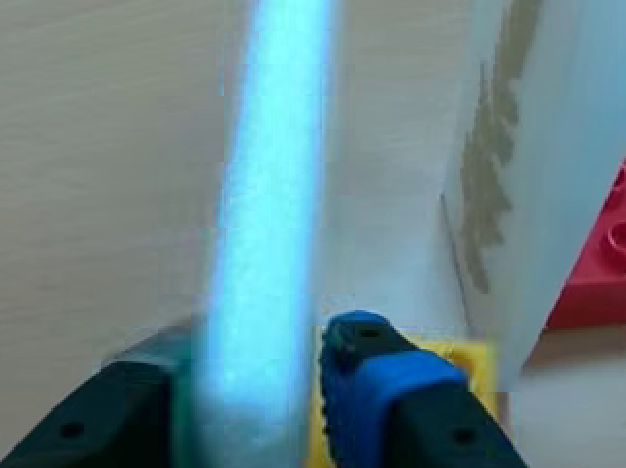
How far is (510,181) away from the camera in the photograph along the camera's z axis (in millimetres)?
135

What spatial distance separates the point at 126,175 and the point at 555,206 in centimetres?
13.1

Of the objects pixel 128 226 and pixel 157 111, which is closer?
pixel 128 226

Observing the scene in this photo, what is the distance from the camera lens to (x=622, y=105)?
9.5cm

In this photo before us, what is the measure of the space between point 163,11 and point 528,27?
15.3 centimetres

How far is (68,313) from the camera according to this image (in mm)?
194

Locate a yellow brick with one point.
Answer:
(481, 370)

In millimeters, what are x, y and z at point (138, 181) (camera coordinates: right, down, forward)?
(-45, -13, 214)

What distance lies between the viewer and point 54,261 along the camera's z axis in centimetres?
20.2

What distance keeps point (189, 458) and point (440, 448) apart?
0.126 feet

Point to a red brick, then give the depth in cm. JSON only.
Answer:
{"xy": [612, 269], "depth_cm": 16.3}

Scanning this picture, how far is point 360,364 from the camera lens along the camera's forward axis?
10.3 centimetres

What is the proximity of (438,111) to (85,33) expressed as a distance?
0.347ft

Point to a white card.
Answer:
(284,103)

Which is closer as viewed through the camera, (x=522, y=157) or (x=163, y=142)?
(x=522, y=157)

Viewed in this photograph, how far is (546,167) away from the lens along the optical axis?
11.6 cm

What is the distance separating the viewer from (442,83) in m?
0.225

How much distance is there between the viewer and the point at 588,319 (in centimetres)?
17.6

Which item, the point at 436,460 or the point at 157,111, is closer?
the point at 436,460

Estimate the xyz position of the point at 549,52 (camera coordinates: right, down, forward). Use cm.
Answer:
(3.3, -2.5, 11.2)
